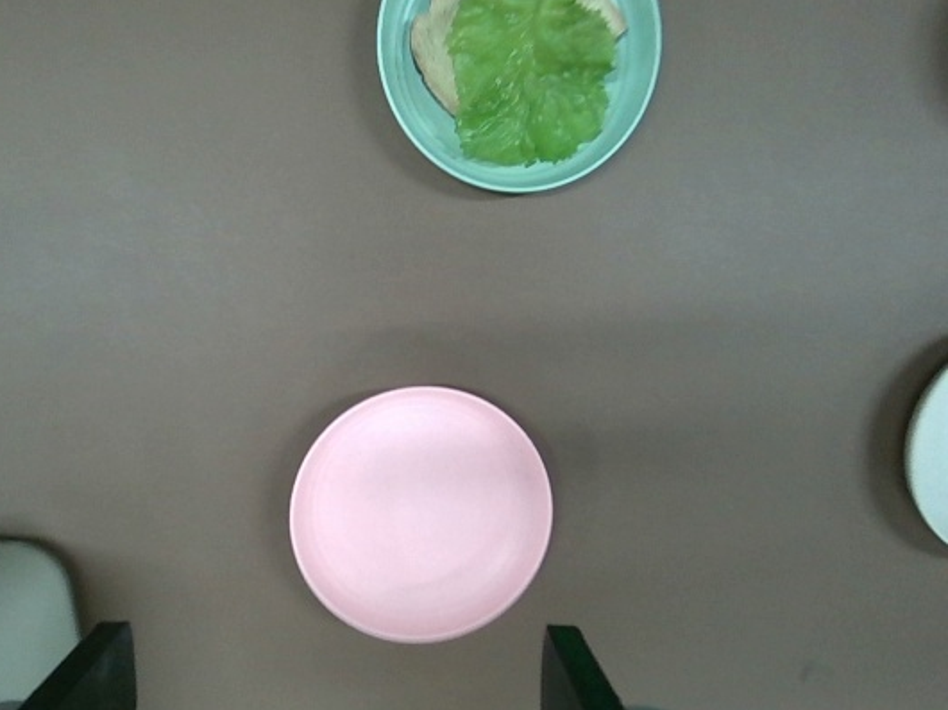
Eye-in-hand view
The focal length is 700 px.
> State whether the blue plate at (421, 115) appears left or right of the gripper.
Right
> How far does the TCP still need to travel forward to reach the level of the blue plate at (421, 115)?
35.4 cm
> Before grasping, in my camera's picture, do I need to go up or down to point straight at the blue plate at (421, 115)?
Up
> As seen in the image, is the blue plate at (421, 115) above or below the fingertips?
Above
